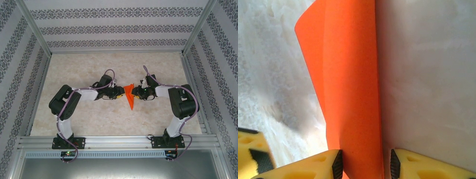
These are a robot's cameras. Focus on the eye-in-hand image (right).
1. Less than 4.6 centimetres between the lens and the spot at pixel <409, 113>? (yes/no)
No.
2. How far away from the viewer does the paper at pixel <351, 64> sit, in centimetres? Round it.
7 centimetres.
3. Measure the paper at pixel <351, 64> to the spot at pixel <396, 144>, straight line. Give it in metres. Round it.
0.05 metres.
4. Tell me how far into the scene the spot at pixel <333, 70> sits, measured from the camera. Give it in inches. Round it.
3 inches.
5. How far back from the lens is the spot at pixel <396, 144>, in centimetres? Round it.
9 centimetres.
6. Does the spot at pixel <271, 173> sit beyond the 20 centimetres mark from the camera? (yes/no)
No.
